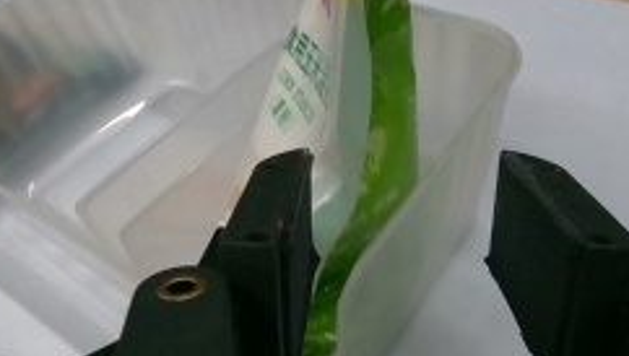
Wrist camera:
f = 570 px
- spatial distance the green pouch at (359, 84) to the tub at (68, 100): 27 cm
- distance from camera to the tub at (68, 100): 33 cm
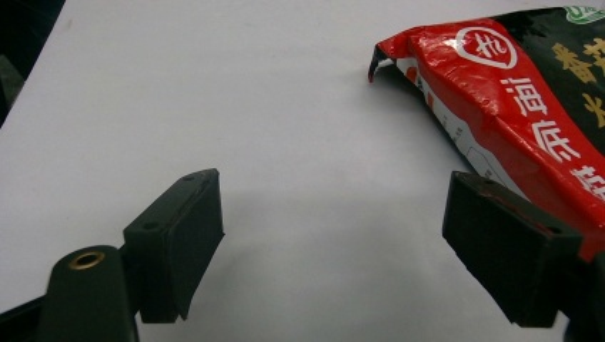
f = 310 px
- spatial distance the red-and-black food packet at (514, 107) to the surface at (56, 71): 23 cm
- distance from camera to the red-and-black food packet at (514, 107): 12 cm
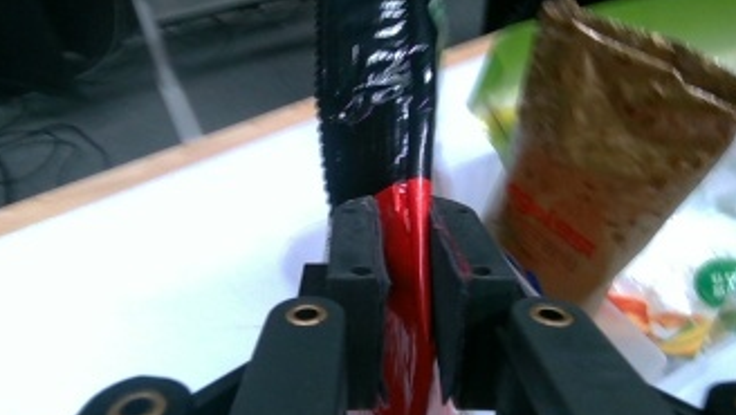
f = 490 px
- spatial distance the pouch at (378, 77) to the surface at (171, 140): 149 cm
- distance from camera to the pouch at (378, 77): 13 cm
